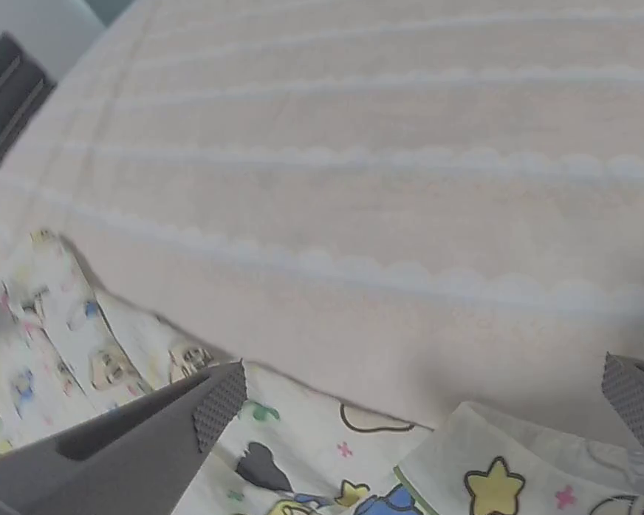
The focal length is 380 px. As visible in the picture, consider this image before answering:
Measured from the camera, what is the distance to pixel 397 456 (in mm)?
167

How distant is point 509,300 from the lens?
0.170 m

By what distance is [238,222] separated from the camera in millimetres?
275

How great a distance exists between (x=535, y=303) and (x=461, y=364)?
46mm

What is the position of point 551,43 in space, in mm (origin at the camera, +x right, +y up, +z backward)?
(164, 154, -215)

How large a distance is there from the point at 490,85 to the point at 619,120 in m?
0.092

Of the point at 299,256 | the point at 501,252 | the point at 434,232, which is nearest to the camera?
the point at 501,252

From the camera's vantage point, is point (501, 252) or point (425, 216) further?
point (425, 216)

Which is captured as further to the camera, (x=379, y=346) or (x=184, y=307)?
(x=184, y=307)

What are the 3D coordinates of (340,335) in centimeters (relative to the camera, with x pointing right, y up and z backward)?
(0.9, -4.1, -20.5)

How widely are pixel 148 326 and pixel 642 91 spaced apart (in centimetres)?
36.1

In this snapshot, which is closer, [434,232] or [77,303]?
[434,232]

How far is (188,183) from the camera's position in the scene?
12.74 inches

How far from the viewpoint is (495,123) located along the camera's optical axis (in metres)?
0.212

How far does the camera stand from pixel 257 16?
1.412ft

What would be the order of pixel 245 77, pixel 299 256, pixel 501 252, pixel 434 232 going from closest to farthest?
pixel 501 252, pixel 434 232, pixel 299 256, pixel 245 77

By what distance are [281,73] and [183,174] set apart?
0.130 meters

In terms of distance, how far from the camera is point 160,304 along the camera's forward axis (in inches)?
10.93

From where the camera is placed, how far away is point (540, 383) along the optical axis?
5.89 inches

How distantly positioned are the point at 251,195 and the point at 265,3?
12.99 inches

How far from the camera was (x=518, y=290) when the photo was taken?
0.169 m

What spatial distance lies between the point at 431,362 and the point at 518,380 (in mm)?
41

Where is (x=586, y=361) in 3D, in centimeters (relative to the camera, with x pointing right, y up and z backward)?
(11.2, -5.1, -14.2)
